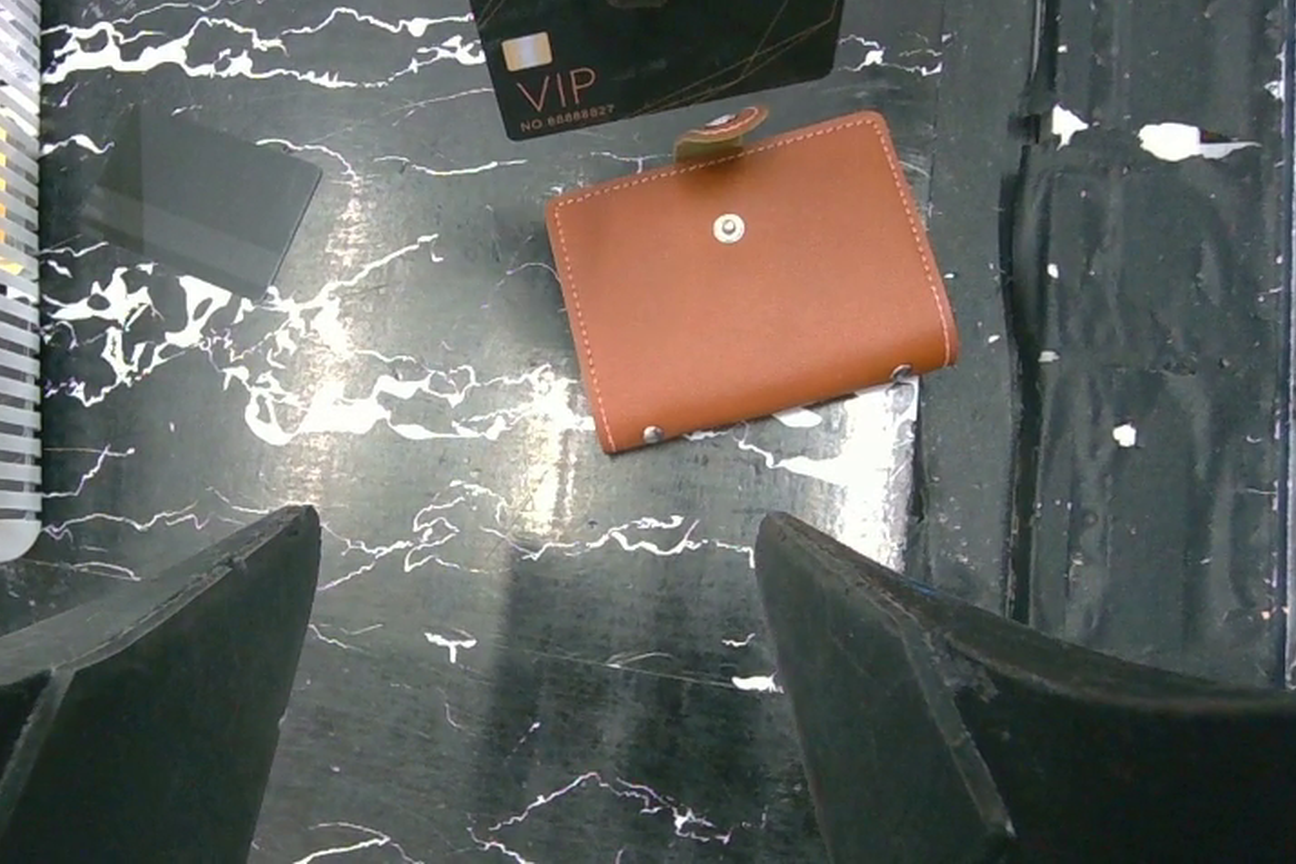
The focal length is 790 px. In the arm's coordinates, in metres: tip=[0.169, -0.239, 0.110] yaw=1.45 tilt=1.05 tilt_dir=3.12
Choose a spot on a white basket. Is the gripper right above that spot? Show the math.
White basket: at (6, 529)
Where the gripper would land: (586, 544)
Offset right in the image ≈ -0.190 m
Offset up in the image ≈ 0.003 m
Image right, in the arm's axes = (cos(yaw), sin(yaw)) = (cos(1.45), sin(1.45)) = (0.121, 0.993)
Image up, in the arm's axes = (-sin(yaw), cos(yaw)) = (-0.993, 0.121)
Move = offset right × image right + offset up × image up = -0.190 × (0.121, 0.993) + 0.003 × (-0.993, 0.121) = (-0.026, -0.188) m
Target = tip + move = (0.169, -0.239) + (-0.026, -0.188) = (0.143, -0.427) m
Length of the move = √((-0.026)² + (-0.188)²) = 0.190 m
Lined up (within 0.02 m)? 0.190 ≥ 0.02, so no
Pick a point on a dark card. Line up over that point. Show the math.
Dark card: at (599, 57)
Where the gripper would land: (586, 544)
Offset right in the image ≈ 0.012 m
Offset up in the image ≈ 0.113 m
Image right, in the arm's axes = (cos(yaw), sin(yaw)) = (cos(1.45), sin(1.45)) = (0.121, 0.993)
Image up, in the arm's axes = (-sin(yaw), cos(yaw)) = (-0.993, 0.121)
Move = offset right × image right + offset up × image up = 0.012 × (0.121, 0.993) + 0.113 × (-0.993, 0.121) = (-0.111, 0.026) m
Target = tip + move = (0.169, -0.239) + (-0.111, 0.026) = (0.058, -0.213) m
Length of the move = √((-0.111)² + 0.026²) = 0.114 m
Lined up before the move (within 0.02 m)? 0.114 ≥ 0.02, so no
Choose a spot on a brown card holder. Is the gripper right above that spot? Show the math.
Brown card holder: at (759, 302)
Where the gripper would land: (586, 544)
Offset right in the image ≈ 0.053 m
Offset up in the image ≈ 0.069 m
Image right, in the arm's axes = (cos(yaw), sin(yaw)) = (cos(1.45), sin(1.45)) = (0.121, 0.993)
Image up, in the arm's axes = (-sin(yaw), cos(yaw)) = (-0.993, 0.121)
Move = offset right × image right + offset up × image up = 0.053 × (0.121, 0.993) + 0.069 × (-0.993, 0.121) = (-0.062, 0.061) m
Target = tip + move = (0.169, -0.239) + (-0.062, 0.061) = (0.107, -0.178) m
Length of the move = √((-0.062)² + 0.061²) = 0.087 m
Lined up (within 0.02 m)? 0.087 ≥ 0.02, so no
